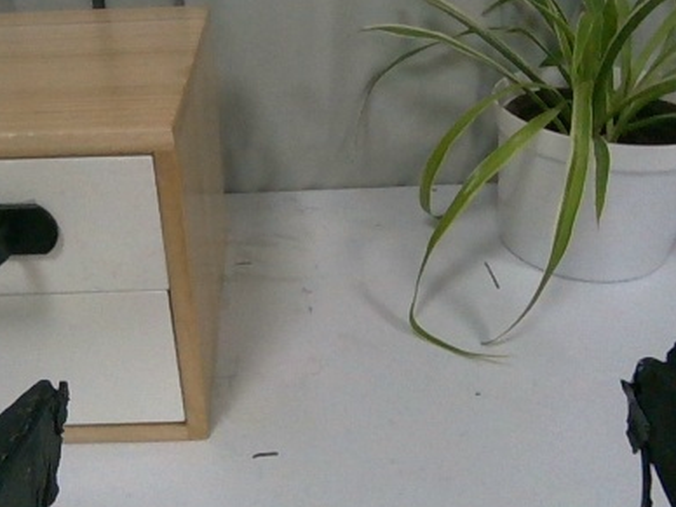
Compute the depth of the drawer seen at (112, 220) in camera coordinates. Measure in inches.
13.3 in.
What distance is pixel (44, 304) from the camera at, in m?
0.363 m.
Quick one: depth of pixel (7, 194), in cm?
32.5 cm.
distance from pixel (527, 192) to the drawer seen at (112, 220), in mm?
359 mm.
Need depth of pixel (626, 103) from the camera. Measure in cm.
55.9 cm.
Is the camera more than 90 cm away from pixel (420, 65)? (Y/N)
N.
